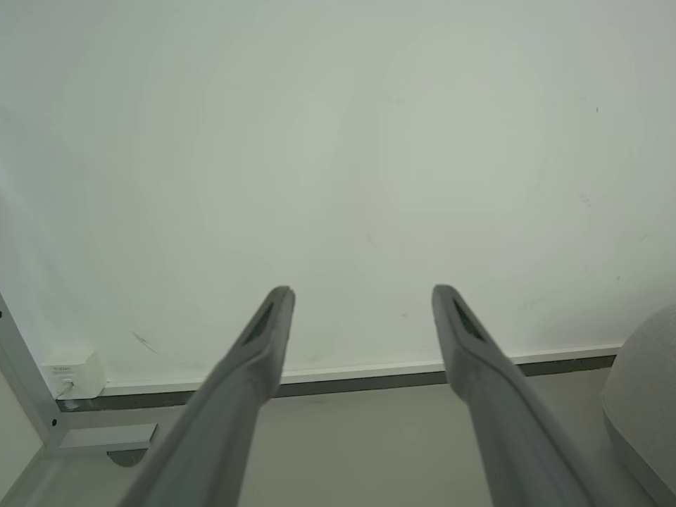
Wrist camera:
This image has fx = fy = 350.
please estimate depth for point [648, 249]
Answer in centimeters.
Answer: Around 69.4cm.
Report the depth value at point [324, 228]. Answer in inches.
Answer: Approximately 25.3in.
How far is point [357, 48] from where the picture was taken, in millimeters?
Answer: Estimated at 539mm.
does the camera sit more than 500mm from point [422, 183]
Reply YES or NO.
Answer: YES
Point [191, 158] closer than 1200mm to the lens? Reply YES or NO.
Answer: YES
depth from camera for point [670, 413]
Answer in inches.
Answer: 17.1in.
